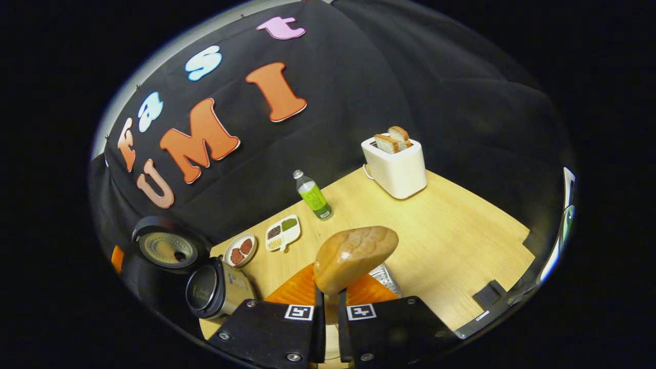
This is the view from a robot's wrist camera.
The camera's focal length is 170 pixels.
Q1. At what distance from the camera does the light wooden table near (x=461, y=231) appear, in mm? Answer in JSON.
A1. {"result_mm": 271}

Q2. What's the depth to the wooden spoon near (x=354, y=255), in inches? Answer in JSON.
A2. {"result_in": 2.9}

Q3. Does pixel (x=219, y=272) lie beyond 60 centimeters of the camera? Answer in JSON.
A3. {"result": false}

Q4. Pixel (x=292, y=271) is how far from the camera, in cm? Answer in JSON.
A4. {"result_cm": 40.3}

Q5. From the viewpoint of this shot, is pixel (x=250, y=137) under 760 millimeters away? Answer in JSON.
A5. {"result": true}

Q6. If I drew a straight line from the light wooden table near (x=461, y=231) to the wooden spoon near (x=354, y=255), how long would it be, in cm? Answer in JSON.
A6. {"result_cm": 35.6}

